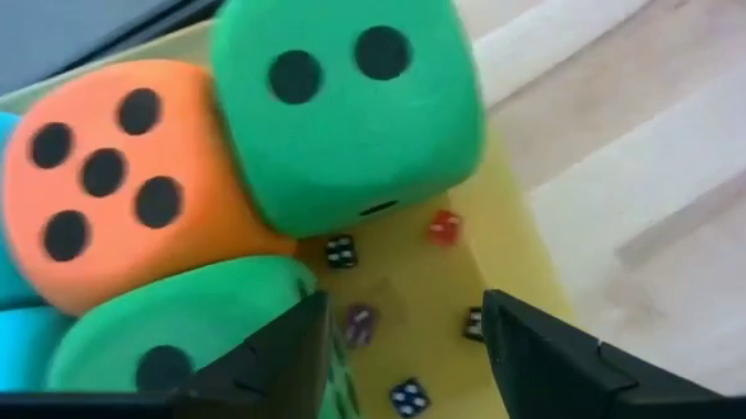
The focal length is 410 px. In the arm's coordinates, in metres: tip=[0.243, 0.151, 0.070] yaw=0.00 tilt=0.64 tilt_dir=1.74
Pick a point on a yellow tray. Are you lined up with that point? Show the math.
Yellow tray: pixel (418, 279)
Where the gripper would land if lowered vertically: (419, 325)
Offset right in the picture ≈ 0.000 m
Offset up in the picture ≈ 0.021 m
Picture right, in the arm's axes = (cos(yaw), sin(yaw)) = (cos(0.00), sin(0.00)) = (1.000, 0.000)
Picture up, in the arm's axes = (-sin(yaw), cos(yaw)) = (0.000, 1.000)
Move = offset right × picture right + offset up × picture up = 0.000 × (1.000, 0.000) + 0.021 × (0.000, 1.000) = (0.000, 0.021) m
Goal = tip + move = (0.243, 0.151) + (0.000, 0.021) = (0.243, 0.172) m
Length of the move = √(0.000² + 0.021²) = 0.021 m
Lined up (within 0.02 m)? 0.021 ≥ 0.02, so no
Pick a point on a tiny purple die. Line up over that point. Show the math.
Tiny purple die: pixel (362, 313)
Where the gripper would land if lowered vertically: (419, 325)
Offset right in the picture ≈ -0.027 m
Offset up in the picture ≈ 0.005 m
Picture right, in the arm's axes = (cos(yaw), sin(yaw)) = (cos(0.00), sin(0.00)) = (1.000, 0.000)
Picture up, in the arm's axes = (-sin(yaw), cos(yaw)) = (0.000, 1.000)
Move = offset right × picture right + offset up × picture up = -0.027 × (1.000, 0.000) + 0.005 × (0.000, 1.000) = (-0.027, 0.005) m
Goal = tip + move = (0.243, 0.151) + (-0.027, 0.005) = (0.216, 0.156) m
Length of the move = √((-0.027)² + 0.005²) = 0.027 m
Already lined up (within 0.02 m)? 0.027 ≥ 0.02, so no
